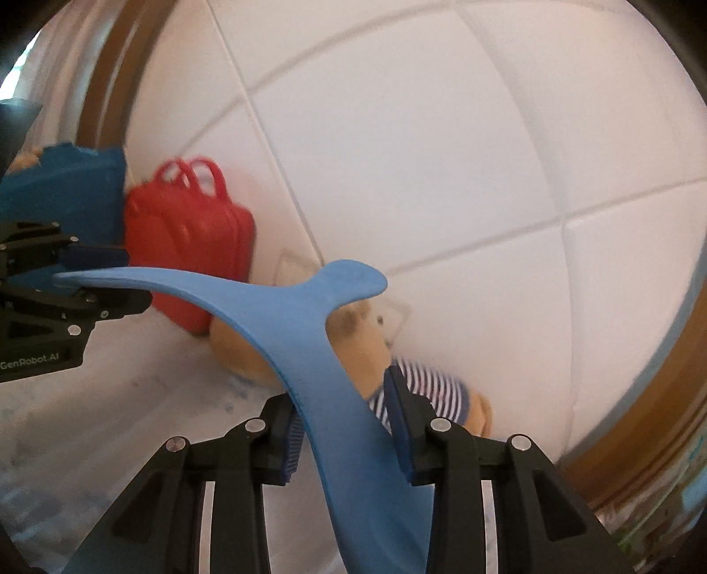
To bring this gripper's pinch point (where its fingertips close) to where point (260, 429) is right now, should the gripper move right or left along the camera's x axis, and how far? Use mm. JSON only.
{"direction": "left", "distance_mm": 29}

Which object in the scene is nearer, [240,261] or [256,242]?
[240,261]

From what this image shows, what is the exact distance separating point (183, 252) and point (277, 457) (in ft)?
1.33

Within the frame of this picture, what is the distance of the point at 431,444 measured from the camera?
7.2cm

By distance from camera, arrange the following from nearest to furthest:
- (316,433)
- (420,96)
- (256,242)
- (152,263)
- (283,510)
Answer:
(316,433) → (283,510) → (420,96) → (152,263) → (256,242)

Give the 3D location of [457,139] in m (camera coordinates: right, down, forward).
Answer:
(0.165, -0.243, 0.341)

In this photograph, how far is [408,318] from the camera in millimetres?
476

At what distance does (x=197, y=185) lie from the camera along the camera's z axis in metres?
0.43

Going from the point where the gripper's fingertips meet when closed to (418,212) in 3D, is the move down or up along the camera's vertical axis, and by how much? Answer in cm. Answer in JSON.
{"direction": "up", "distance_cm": 17.2}

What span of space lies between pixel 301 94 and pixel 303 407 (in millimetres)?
485

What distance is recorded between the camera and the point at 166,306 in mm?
434

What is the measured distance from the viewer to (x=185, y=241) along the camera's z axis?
0.36 meters

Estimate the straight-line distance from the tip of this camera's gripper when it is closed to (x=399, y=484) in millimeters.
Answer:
59

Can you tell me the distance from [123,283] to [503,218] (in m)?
0.46

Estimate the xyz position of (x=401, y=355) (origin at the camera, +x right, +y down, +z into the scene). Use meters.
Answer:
(0.099, 0.107, 0.505)

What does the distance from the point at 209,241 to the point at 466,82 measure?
47.0 cm

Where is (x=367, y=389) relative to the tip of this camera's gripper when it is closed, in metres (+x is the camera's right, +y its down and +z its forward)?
(0.024, 0.087, 0.228)

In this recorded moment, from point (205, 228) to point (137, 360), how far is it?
24.5 centimetres

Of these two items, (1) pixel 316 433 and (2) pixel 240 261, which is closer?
(1) pixel 316 433

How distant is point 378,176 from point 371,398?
1.093 ft

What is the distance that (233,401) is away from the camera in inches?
14.48

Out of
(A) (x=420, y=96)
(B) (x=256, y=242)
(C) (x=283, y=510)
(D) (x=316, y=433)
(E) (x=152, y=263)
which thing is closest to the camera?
(D) (x=316, y=433)

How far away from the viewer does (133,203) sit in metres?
0.36

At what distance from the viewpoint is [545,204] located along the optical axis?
332 millimetres

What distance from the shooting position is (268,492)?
0.882ft

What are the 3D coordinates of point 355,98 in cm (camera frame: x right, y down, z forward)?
(1.1, -32.4, 35.4)
